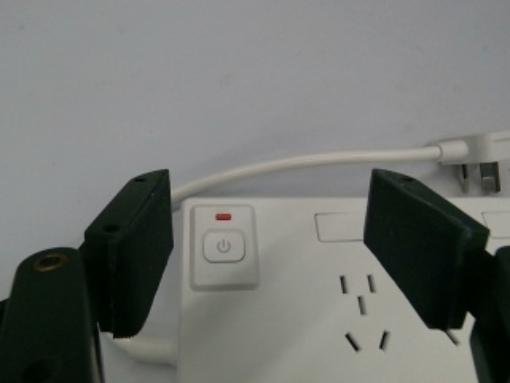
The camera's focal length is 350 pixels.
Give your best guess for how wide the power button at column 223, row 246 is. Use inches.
around 0.7 in
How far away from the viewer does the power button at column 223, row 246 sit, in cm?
around 14.8 cm
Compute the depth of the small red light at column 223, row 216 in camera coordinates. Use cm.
around 15.3 cm
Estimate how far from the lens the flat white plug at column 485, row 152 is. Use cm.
around 18.4 cm
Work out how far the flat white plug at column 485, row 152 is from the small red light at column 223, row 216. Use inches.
around 5.7 in
